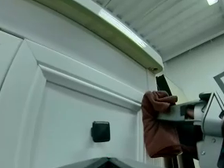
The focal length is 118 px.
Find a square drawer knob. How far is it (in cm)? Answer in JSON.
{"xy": [100, 130], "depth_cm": 17.1}
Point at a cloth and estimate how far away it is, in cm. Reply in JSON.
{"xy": [161, 126], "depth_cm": 22.1}
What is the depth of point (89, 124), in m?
0.183
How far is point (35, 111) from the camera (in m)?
0.135
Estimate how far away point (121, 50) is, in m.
0.288
